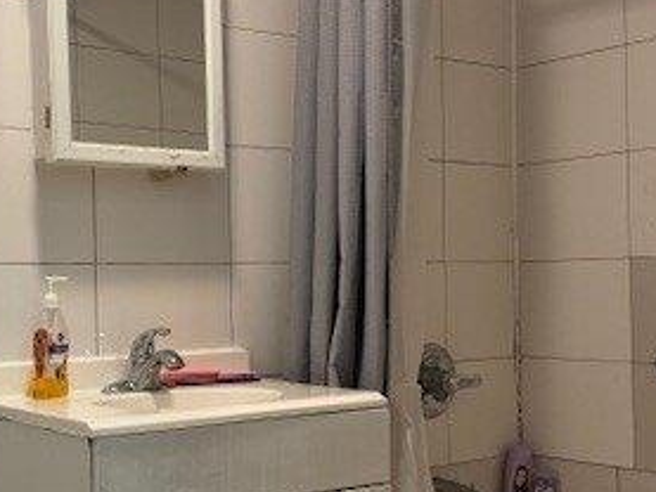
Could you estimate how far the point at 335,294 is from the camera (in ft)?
6.44

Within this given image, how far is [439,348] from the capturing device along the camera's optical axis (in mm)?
2370

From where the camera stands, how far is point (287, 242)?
215 cm

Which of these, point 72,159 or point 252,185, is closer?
point 72,159

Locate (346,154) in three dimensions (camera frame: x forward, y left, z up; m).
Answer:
(1.92, -0.03, 0.18)

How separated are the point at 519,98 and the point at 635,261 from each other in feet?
1.77

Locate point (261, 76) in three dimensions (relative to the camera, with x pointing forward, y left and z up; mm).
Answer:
(2115, 146, 365)

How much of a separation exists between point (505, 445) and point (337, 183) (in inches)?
38.6

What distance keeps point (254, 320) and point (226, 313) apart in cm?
8

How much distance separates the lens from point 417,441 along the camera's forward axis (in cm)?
193

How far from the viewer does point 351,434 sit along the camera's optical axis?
172 centimetres

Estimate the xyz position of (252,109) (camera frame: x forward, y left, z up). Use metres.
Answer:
(2.09, 0.16, 0.29)

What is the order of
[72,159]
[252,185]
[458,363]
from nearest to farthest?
[72,159], [252,185], [458,363]

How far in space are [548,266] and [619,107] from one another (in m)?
0.42

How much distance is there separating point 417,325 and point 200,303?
441mm

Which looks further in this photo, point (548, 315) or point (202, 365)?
point (548, 315)

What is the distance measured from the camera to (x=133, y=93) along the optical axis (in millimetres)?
1825

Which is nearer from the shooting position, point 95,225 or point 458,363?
point 95,225

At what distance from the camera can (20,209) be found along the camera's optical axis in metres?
1.73

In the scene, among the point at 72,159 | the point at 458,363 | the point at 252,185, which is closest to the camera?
the point at 72,159

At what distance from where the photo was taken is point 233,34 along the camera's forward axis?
6.79 feet

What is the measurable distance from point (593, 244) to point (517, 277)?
0.76ft

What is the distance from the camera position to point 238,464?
5.10 feet
